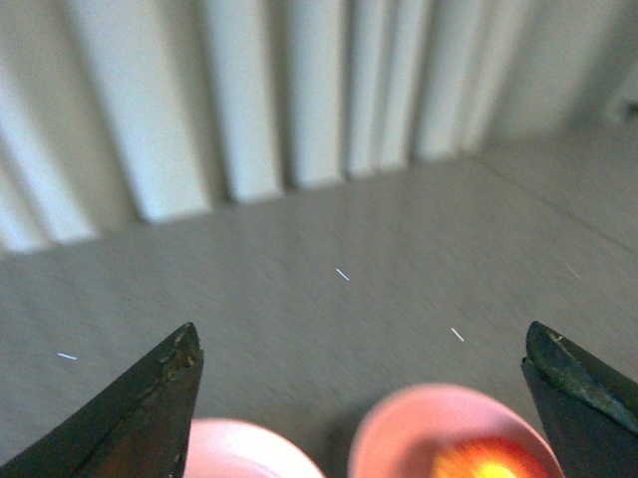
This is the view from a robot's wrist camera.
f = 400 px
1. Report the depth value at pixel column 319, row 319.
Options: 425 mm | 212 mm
425 mm
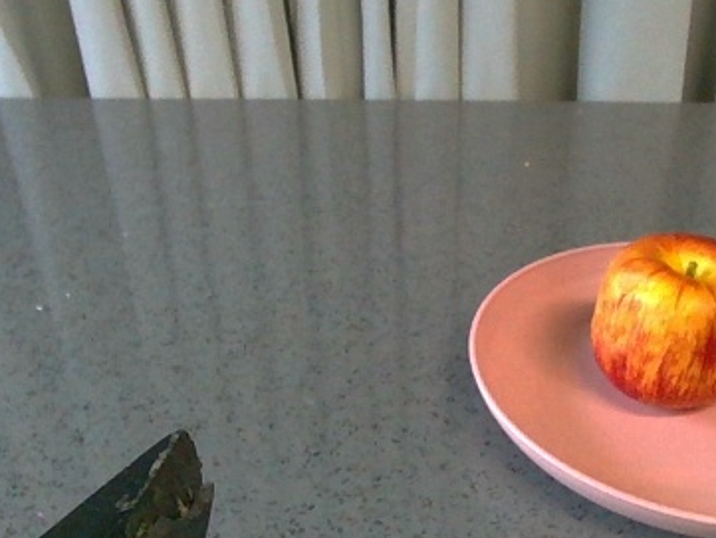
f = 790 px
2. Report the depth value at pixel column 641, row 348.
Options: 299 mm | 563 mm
299 mm
